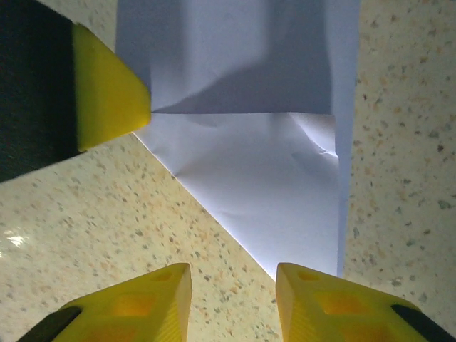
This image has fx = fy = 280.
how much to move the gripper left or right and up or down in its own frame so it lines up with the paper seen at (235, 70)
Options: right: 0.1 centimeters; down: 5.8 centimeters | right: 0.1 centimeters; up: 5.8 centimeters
right: 0.1 centimeters; up: 5.8 centimeters
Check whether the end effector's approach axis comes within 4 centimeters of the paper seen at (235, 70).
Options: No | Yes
No
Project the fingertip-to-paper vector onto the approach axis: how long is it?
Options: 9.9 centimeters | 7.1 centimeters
7.1 centimeters
